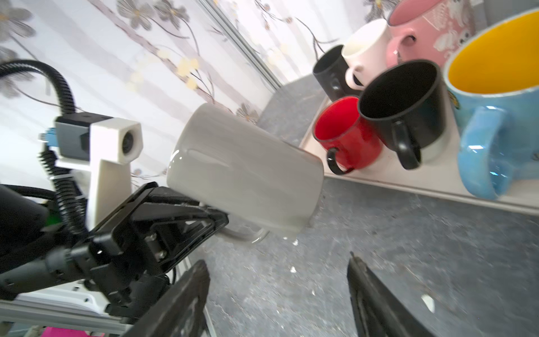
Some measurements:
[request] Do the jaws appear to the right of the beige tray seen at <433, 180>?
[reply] No.
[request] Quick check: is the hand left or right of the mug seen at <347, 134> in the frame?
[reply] Left.
